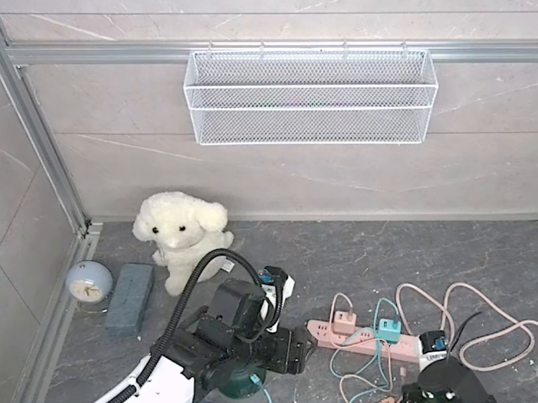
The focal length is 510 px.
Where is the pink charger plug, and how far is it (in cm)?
(344, 322), 96.8 cm
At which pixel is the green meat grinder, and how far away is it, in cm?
(236, 382), 84.6 cm
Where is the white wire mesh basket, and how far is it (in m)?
(260, 105), 0.956 m
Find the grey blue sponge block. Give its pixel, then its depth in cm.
(130, 291), 106.4 cm
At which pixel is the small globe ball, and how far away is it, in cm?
(91, 281), 102.8 cm
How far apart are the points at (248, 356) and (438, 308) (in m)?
0.522
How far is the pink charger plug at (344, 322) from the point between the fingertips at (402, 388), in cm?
17.7
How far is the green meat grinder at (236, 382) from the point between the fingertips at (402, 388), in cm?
27.4
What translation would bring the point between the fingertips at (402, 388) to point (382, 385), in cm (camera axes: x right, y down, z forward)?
-1.8, 1.8, 9.6
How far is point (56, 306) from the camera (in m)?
1.138
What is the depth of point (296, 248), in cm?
118.0
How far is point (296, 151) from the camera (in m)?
1.124
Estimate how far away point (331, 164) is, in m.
1.151
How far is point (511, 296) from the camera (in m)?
1.093
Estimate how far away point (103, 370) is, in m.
0.985
